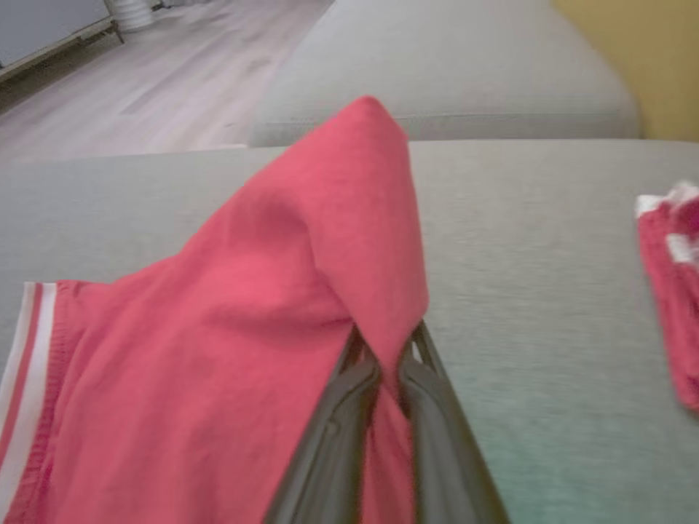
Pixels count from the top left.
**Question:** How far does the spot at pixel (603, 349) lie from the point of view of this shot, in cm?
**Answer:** About 15.7cm.

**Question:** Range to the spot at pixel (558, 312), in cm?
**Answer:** About 17.4cm from the camera.

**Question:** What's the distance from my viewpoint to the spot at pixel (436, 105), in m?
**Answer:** Roughly 0.461m.

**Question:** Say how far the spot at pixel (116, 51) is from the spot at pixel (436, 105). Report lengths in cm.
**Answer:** approx 275.3cm

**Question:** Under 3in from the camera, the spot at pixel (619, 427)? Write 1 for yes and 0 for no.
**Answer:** 0

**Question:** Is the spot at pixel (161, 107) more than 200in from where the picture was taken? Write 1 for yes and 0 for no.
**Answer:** 0

